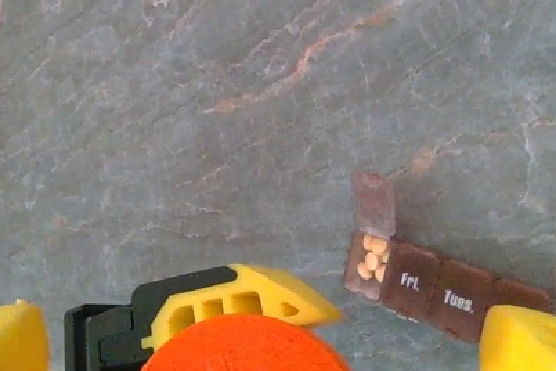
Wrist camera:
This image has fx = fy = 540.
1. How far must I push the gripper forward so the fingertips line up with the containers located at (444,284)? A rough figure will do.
About 16 centimetres
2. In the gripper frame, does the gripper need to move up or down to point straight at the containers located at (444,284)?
Down
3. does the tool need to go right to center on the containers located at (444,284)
Yes
